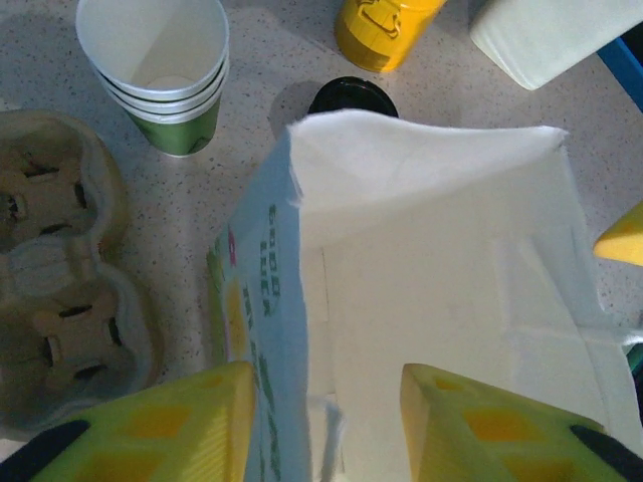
A straight line from the surface at x=114, y=292 to the surface at x=63, y=153 would be 4 inches long.
A straight line from the surface at x=503, y=402 to the cardboard cup carrier located at x=60, y=271 would be 11 inches long.
A straight line from the surface at x=247, y=146 to the surface at x=112, y=369 would be 9 inches long.
A straight line from the surface at x=25, y=254 to the surface at x=158, y=104 would be 5 inches long.
The cardboard cup carrier located at x=60, y=271 sits 10 inches from the camera.
Looking through the camera, the surface at x=114, y=292 is about 11 inches away.
